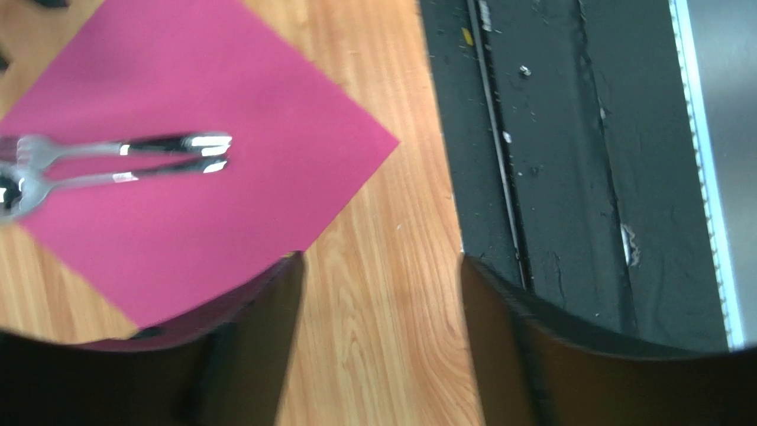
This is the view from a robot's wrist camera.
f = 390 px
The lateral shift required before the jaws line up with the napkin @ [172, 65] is 13.7 centimeters to the left.
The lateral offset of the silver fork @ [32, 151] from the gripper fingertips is 22.7 centimeters to the left.
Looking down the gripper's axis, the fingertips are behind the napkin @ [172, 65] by 14.9 centimeters.
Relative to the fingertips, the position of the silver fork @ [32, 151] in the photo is higher.
